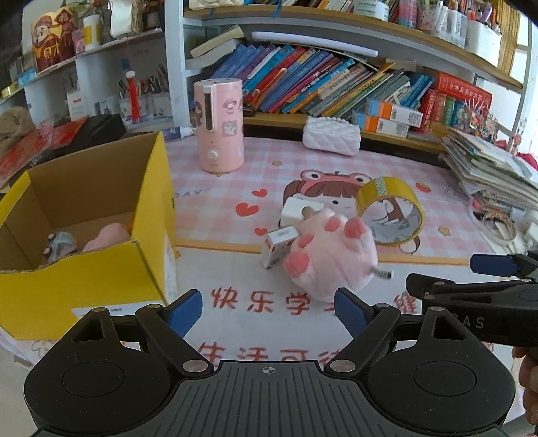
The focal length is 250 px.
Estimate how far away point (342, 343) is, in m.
0.21
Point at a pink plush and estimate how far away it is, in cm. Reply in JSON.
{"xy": [333, 254], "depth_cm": 21.0}
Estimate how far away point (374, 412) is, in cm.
4.1
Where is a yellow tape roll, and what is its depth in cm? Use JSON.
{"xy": [402, 231], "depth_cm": 31.2}
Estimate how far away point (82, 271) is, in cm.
13.8
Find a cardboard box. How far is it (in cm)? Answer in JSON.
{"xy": [400, 114], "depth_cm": 51.0}
